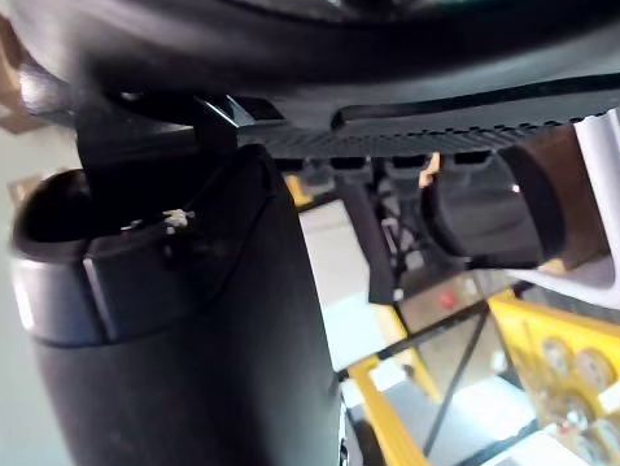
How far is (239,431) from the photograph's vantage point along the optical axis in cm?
6.2

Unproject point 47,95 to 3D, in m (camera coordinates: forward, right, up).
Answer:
(0.070, -0.045, 0.024)

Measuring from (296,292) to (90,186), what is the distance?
4.1cm

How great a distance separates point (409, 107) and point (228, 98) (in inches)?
1.31

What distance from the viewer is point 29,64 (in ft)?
0.23

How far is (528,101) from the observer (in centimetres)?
6.9

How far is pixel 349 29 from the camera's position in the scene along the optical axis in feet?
0.19

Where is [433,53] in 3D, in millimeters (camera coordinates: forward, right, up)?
(58, 19, 28)

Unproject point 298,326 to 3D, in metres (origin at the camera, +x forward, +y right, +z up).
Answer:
(0.080, -0.002, -0.019)

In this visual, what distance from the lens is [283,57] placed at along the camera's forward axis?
2.33 inches

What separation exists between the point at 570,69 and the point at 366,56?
0.109 feet

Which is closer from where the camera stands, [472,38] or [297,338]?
[472,38]

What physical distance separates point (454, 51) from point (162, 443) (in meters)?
0.07

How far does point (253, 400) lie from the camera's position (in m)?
0.06

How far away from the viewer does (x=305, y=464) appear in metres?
0.08

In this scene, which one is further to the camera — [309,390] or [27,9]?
[309,390]

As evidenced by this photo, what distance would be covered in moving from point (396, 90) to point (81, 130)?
52 mm

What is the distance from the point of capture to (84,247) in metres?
0.05

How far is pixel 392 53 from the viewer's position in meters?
0.06

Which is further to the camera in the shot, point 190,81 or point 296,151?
point 296,151

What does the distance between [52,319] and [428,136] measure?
79 mm
